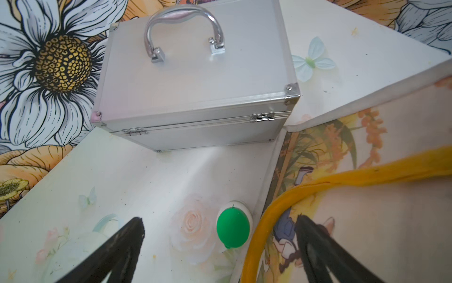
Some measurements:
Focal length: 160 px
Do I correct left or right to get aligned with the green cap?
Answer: Right.
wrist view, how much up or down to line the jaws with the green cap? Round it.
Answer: Down by 4 inches.
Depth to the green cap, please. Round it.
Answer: About 7 inches.
